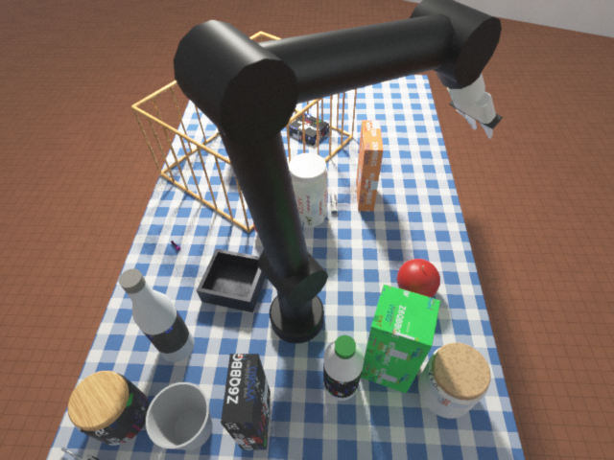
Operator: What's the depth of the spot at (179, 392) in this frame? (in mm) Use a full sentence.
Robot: Along the camera's viewing axis, the spot at (179, 392) is 608 mm out.
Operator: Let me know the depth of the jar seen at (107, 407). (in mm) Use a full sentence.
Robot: Judging by eye, the jar seen at (107, 407) is 564 mm from the camera.
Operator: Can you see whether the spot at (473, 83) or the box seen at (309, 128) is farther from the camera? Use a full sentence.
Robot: When the spot at (473, 83) and the box seen at (309, 128) are compared by camera distance, the farther is the box seen at (309, 128).
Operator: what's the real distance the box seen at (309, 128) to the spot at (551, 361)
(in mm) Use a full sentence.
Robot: As the crow flies, the box seen at (309, 128) to the spot at (551, 361) is 1107 mm.
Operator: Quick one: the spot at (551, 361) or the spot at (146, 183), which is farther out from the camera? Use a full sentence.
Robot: Between the spot at (146, 183) and the spot at (551, 361), the object deeper in the scene is the spot at (146, 183).
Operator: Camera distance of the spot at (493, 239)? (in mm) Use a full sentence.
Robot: In camera coordinates, the spot at (493, 239) has a depth of 1654 mm.
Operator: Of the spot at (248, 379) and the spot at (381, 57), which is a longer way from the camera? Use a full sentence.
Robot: From the camera's viewpoint, the farther of the spot at (248, 379) and the spot at (381, 57) is the spot at (248, 379).
